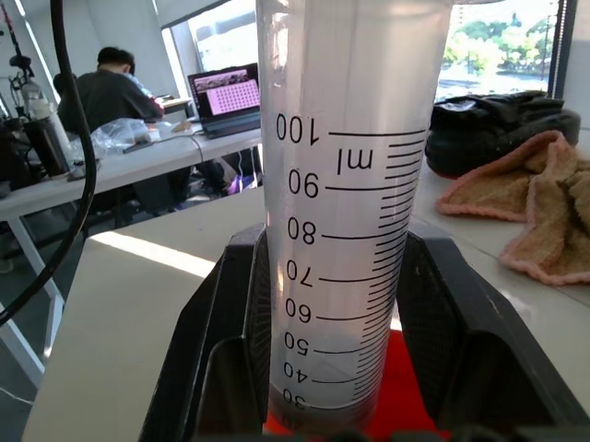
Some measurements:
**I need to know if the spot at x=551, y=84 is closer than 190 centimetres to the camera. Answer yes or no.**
Yes.

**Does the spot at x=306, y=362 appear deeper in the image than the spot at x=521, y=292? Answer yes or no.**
No.

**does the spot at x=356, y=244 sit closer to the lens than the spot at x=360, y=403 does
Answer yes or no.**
Yes.

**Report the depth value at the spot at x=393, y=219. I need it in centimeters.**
In camera coordinates, the spot at x=393, y=219 has a depth of 7.0 centimetres.

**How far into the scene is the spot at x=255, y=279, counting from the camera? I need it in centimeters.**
The depth of the spot at x=255, y=279 is 7.1 centimetres.

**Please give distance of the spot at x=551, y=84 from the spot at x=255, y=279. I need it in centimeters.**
The Euclidean distance from the spot at x=551, y=84 to the spot at x=255, y=279 measures 100.1 centimetres.

